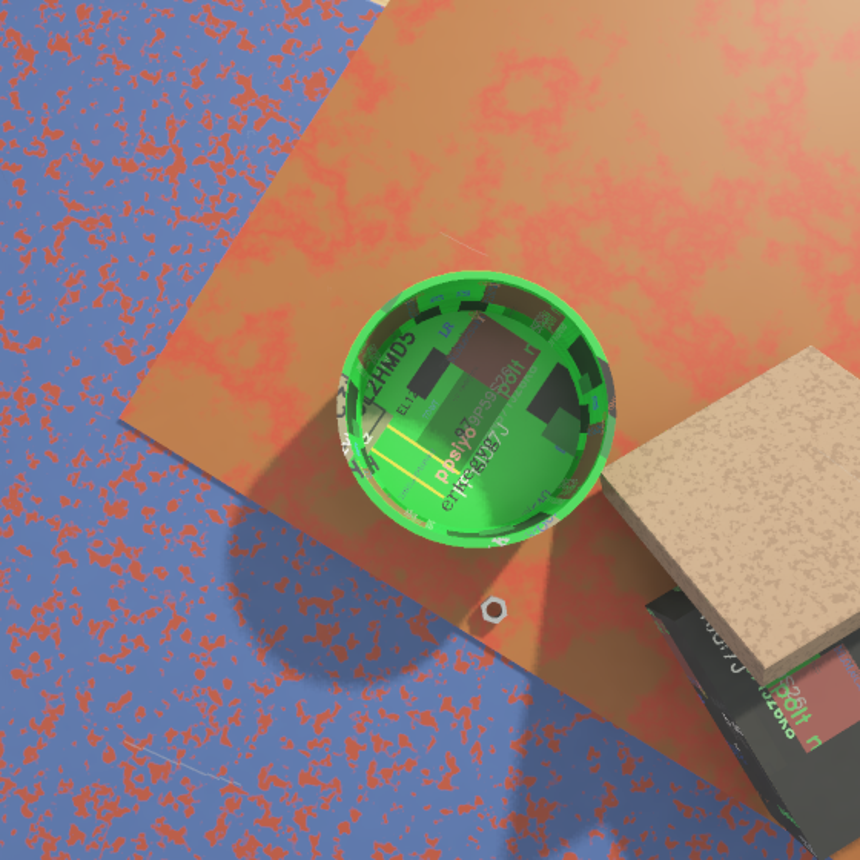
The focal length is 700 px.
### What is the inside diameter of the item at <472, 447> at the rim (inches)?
Approx. 3.7 inches.

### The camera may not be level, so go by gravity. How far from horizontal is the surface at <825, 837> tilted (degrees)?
Approx. 0 degrees.

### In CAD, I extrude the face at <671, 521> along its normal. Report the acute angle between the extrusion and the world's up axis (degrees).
Approx. 37 degrees.

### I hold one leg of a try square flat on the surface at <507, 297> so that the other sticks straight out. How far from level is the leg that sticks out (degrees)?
Approx. 2 degrees.

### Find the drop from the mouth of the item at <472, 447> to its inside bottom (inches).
Approx. 1.5 inches.

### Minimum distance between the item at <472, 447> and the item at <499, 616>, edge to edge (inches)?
Approx. 1.0 inches.

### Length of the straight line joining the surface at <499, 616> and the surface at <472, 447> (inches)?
Approx. 2.7 inches.

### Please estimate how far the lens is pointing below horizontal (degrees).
Approx. 85 degrees.

